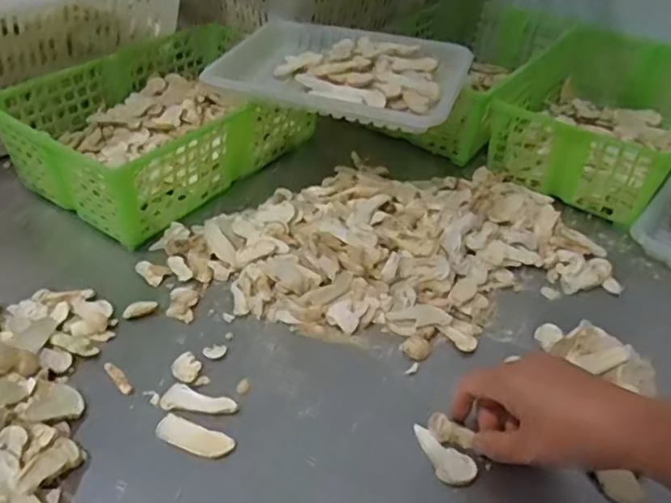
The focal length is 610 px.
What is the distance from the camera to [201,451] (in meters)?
0.452

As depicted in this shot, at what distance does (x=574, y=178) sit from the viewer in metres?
0.719

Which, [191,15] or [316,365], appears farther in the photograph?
[191,15]

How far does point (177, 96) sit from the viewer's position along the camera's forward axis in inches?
30.46

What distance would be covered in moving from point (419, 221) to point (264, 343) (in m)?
0.227

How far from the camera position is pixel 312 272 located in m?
0.585

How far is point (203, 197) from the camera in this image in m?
0.694

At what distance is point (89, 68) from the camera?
727mm

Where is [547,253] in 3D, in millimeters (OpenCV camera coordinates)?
(224, 2, 648)

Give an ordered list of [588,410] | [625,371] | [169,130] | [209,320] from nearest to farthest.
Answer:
1. [588,410]
2. [625,371]
3. [209,320]
4. [169,130]

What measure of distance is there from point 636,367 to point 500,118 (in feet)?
1.112

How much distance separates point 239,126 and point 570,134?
362 mm

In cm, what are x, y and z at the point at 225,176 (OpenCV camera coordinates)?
(-12.5, -8.5, 69.7)

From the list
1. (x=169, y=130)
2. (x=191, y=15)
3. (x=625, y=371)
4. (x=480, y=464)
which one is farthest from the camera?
(x=191, y=15)

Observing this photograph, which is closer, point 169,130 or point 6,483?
point 6,483

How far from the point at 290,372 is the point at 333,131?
0.407 metres

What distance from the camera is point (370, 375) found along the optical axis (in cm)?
52.2

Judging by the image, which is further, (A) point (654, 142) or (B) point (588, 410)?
(A) point (654, 142)

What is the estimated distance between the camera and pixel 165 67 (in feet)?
2.701

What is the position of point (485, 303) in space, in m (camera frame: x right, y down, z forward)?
(0.142, 0.050, 0.580)

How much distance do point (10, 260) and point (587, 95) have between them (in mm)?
884

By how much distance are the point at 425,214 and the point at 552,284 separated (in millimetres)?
148

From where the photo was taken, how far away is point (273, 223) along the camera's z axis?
2.115 feet
